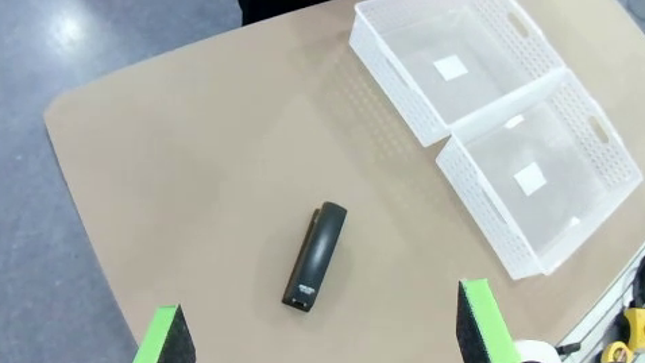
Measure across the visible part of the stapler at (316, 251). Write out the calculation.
True size ≈ 12.0 cm
Endpoints: (295, 308), (334, 203)
Size in the image = sqrt((334 - 295)^2 + (308 - 203)^2) = 112 px
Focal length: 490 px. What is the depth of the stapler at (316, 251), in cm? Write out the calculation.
Distance = focal length * true size / size in the image = 490 * 12.0 / 112 = 52.5 cm
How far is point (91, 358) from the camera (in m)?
1.244
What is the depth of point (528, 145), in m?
0.681
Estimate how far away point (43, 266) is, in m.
1.328
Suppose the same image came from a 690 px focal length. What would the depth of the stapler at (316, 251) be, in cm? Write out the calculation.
Distance = focal length * true size / size in the image = 690 * 12.0 / 112 = 73.9 cm
